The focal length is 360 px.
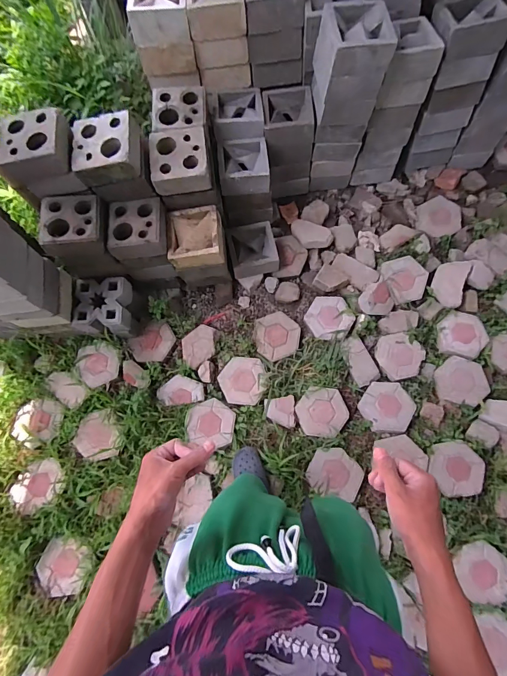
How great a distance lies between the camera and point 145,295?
1.569 m

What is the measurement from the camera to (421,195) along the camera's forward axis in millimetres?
1714

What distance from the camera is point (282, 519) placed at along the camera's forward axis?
0.587m

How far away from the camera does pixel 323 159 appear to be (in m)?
1.553

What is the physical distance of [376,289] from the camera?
1556mm

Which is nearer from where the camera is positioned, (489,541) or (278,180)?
(489,541)

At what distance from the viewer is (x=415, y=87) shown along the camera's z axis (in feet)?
4.268

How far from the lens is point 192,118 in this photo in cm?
131.5

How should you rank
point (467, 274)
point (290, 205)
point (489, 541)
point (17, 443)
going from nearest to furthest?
1. point (489, 541)
2. point (17, 443)
3. point (467, 274)
4. point (290, 205)

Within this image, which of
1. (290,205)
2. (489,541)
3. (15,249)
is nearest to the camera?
(15,249)

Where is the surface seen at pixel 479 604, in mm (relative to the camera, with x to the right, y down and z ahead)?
(781, 922, 1234)

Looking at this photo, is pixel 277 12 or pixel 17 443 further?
pixel 17 443

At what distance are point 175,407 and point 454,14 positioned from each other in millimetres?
1714

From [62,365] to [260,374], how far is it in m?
0.853

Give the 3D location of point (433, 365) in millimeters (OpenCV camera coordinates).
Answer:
(763, 118, 1511)

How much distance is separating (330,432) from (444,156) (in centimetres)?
137.4

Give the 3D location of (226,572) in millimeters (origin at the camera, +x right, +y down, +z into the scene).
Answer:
(-34, 288, 439)

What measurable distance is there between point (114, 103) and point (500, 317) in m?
2.087

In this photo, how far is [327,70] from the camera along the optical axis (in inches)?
46.36

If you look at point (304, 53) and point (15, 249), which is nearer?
point (15, 249)

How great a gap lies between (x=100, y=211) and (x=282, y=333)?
0.835m

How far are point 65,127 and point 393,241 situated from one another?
137.2 centimetres

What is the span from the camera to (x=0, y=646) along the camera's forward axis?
120.1 cm
